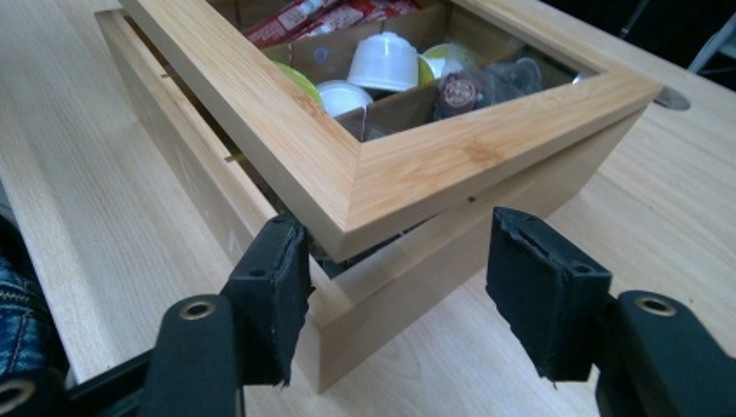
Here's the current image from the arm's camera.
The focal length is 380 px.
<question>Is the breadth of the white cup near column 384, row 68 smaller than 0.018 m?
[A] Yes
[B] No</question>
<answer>B</answer>
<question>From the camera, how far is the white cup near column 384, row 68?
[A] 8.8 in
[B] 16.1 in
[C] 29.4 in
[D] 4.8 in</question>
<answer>A</answer>
